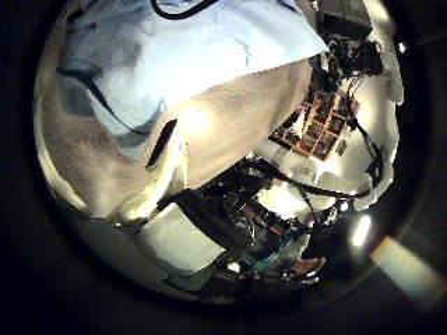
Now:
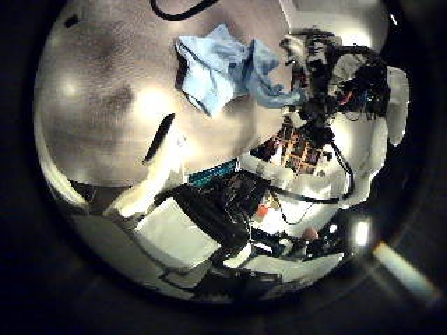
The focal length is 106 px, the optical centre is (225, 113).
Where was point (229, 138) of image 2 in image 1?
[221, 148]
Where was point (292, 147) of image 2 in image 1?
[315, 111]
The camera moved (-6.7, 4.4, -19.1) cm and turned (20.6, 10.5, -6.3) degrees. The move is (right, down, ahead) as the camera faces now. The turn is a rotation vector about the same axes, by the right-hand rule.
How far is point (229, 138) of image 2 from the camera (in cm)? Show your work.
Same point in image 1: (221, 148)
Lens distortion: small
With the camera's turn undone = (221, 148) rotated by (-20.6, -10.5, 6.3) degrees = (190, 198)
Shift in y = 198 - 138 = 60 px
Pixels from centre = 198 - 113 = 85 px
Depth = (focal length * move down - pixels from centre * move ahead) / shift = (106 * 4.4 - 85 * (-19.1)) / 60 = (466.4 - (-1623.5)) / 60 = 2089.9 / 60 = 34.8 cm
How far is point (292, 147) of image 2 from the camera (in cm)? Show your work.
Same point in image 1: (315, 111)
Lens distortion: too large to triangulate
Depth by eye ~ 209.4 cm
